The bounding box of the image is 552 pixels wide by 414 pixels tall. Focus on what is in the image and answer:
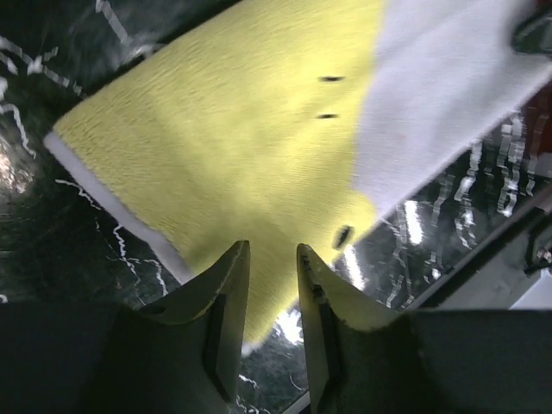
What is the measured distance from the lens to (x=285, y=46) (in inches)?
5.47

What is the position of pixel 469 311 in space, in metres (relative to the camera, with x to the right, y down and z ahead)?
(0.020, 0.010, 0.034)

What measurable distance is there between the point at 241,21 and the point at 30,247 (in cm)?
12.2

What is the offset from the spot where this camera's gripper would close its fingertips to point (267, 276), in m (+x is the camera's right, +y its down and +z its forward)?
(-0.003, 0.012, 0.010)

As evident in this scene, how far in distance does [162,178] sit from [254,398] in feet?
0.607

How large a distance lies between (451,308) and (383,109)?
254mm

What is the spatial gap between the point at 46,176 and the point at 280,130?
9.4cm

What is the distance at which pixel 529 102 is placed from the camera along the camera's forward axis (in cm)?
27.6

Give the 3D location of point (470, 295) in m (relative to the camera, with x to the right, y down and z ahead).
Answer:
(0.204, 0.090, 0.352)

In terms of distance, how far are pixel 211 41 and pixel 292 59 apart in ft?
0.114

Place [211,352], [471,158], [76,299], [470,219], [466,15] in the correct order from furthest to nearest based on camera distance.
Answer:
[470,219] → [471,158] → [466,15] → [76,299] → [211,352]

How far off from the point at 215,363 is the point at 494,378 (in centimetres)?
5.5

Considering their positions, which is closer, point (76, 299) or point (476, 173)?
point (76, 299)

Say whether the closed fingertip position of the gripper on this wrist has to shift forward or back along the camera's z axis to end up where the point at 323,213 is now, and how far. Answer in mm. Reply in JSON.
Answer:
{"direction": "forward", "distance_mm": 20}

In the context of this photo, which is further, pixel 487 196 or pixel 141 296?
pixel 487 196

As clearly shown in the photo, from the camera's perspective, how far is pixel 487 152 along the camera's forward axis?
0.895 feet

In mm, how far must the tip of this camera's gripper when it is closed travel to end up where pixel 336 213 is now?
44

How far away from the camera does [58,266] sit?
13.9 centimetres

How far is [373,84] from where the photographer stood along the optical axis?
0.564ft

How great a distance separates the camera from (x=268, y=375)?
0.773 ft

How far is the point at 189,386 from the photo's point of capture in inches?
2.39

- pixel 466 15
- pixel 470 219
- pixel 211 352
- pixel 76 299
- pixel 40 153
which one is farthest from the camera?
pixel 470 219

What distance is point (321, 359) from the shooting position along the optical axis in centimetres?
6.8

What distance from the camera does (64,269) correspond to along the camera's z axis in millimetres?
141

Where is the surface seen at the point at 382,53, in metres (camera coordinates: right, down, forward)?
(0.052, -0.078, 0.166)

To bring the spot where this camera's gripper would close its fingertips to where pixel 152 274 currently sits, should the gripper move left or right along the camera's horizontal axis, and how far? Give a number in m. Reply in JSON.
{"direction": "left", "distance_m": 0.059}

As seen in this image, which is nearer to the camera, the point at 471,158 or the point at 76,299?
the point at 76,299
